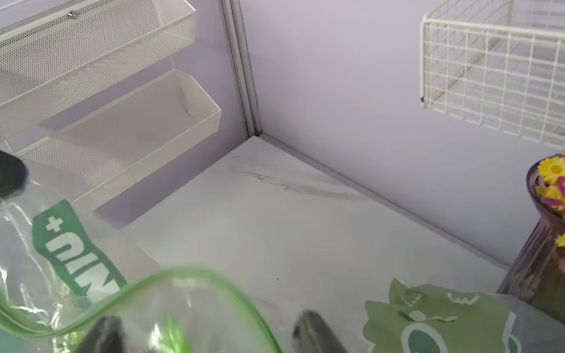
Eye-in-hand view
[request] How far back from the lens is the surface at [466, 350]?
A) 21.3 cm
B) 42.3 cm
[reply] B)
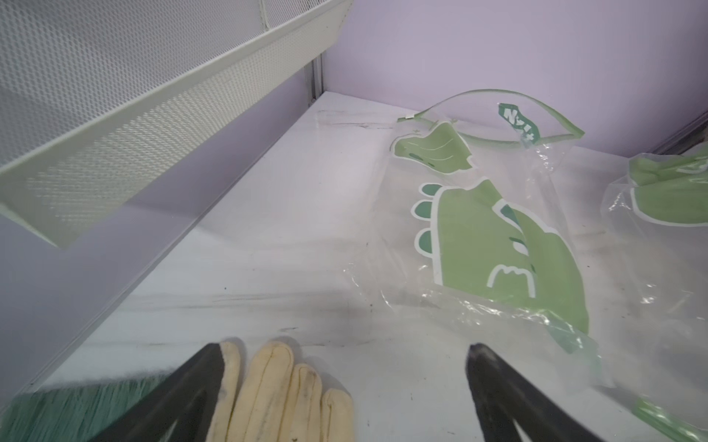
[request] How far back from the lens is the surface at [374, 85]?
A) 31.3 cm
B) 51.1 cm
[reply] B)
